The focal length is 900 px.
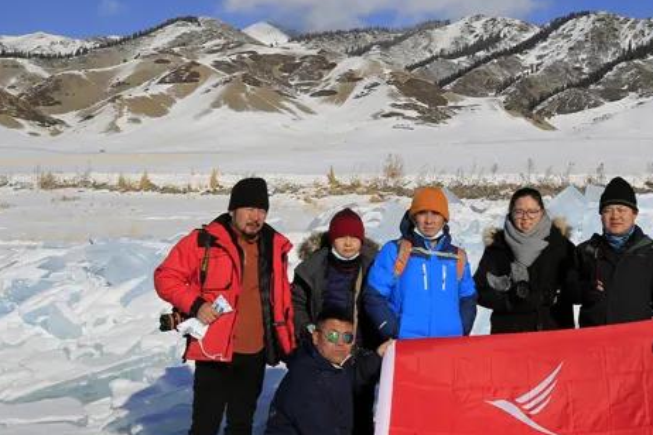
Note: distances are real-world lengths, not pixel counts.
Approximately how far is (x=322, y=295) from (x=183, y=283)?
0.70 meters

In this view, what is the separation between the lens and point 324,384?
438cm

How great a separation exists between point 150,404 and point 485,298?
116 inches

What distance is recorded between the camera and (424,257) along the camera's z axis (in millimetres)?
4575

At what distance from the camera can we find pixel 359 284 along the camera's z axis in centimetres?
471

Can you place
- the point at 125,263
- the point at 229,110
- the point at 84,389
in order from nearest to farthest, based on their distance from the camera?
the point at 84,389
the point at 125,263
the point at 229,110

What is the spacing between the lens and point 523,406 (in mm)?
4418

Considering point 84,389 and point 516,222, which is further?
point 84,389

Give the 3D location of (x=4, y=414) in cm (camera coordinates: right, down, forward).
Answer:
(-218, 135, 659)

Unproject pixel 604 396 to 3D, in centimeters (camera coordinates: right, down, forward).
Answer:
(138, 89, 435)

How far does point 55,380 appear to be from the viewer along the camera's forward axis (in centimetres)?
722

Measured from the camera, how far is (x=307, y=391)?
14.3 ft

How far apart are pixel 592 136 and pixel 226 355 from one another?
190 feet

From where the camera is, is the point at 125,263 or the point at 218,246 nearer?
the point at 218,246

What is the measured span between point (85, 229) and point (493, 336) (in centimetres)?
1367

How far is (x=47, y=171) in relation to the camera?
33961 millimetres

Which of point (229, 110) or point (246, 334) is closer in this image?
point (246, 334)

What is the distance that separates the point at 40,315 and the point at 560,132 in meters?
63.4

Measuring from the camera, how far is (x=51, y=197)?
24.0 m

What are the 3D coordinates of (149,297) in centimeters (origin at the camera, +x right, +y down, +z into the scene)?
(-160, 73, 857)

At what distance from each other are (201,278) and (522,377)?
1673mm

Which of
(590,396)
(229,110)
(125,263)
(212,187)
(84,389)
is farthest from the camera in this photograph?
(229,110)

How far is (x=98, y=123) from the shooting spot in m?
78.4
